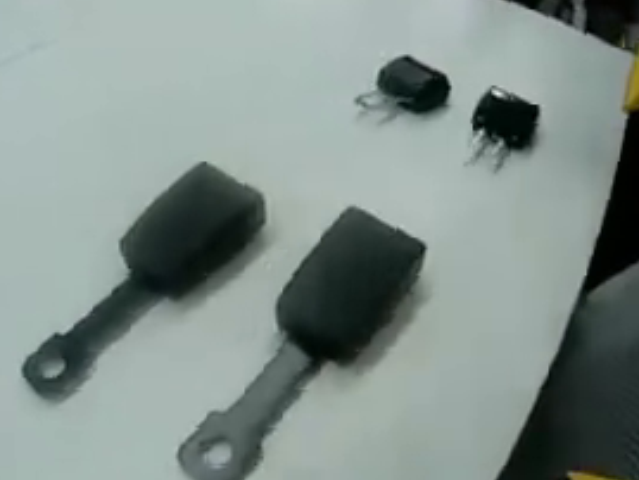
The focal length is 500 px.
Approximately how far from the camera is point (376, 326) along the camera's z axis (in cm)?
25.2

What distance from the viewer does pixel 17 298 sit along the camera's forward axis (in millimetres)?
251

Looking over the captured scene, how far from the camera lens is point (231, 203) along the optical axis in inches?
11.27

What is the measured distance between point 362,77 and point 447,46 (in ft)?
0.546

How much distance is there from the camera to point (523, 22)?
0.694 meters

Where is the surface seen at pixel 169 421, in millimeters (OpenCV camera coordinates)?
(-69, 86, 218)

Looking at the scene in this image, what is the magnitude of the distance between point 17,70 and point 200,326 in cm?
38.8

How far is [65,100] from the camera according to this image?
0.405 m

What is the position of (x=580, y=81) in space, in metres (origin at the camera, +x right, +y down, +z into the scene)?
(0.343, -0.200, 0.570)

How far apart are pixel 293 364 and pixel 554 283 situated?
0.188m

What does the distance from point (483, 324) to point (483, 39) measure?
1.539ft

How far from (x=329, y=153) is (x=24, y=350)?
25.6 centimetres

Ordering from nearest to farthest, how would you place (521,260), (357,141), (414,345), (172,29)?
(414,345) < (521,260) < (357,141) < (172,29)

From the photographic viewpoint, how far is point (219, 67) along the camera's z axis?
46.9 cm

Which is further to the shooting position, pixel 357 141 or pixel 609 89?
pixel 609 89

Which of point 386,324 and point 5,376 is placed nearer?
point 5,376

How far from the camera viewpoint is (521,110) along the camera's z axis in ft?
1.298

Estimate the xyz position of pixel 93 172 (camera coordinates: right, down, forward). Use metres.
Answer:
(-0.162, -0.049, 0.336)

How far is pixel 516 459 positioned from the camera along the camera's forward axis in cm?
22.9

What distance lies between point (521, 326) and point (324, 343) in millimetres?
128

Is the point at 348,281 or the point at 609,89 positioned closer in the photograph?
the point at 348,281

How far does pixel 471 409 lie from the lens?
0.796ft

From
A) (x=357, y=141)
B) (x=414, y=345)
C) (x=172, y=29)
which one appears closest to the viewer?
(x=414, y=345)
